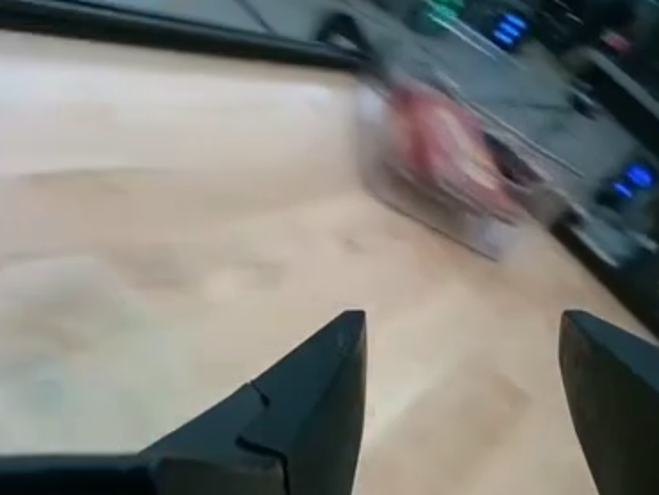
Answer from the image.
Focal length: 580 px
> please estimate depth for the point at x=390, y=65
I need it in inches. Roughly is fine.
22 in
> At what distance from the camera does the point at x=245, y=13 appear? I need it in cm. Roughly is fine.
304 cm
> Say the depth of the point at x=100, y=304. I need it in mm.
251 mm
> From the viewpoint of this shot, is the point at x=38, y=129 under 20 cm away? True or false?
false
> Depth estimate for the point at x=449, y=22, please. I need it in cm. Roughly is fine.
473 cm
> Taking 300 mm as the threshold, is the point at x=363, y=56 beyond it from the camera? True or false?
true
